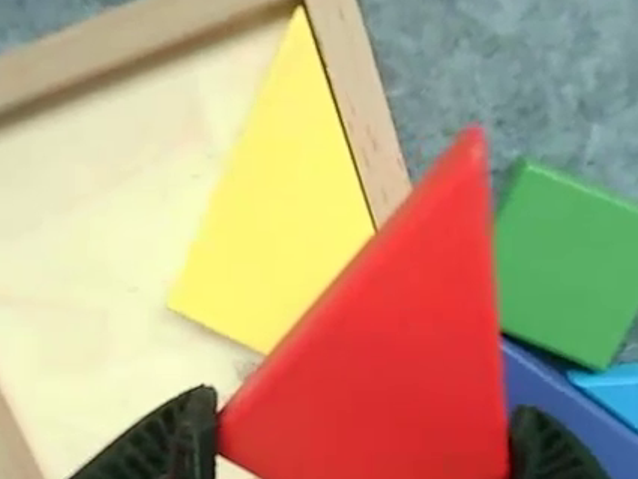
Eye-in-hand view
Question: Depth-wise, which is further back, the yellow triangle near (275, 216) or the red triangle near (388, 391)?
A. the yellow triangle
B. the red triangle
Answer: A.

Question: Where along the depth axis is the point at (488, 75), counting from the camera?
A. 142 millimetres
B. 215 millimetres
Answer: A.

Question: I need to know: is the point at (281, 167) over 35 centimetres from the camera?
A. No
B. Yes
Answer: A.

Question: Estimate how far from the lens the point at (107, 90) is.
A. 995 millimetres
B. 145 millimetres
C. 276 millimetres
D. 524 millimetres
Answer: B.

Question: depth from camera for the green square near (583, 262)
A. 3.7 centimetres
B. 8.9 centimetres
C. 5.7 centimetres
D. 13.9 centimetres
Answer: D.

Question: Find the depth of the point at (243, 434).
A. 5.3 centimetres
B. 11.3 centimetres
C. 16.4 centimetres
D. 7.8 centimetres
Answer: B.

